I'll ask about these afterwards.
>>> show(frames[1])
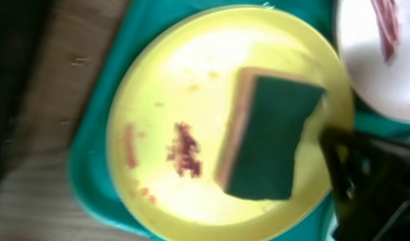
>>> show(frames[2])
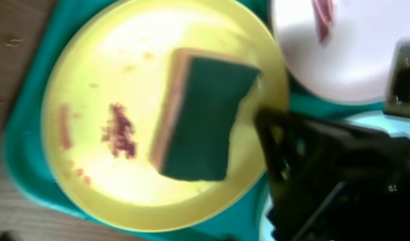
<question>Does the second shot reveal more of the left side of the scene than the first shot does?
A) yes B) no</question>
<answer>B) no</answer>
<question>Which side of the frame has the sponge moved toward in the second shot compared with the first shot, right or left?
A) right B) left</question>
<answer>B) left</answer>
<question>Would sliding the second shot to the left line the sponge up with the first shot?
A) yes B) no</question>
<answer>B) no</answer>
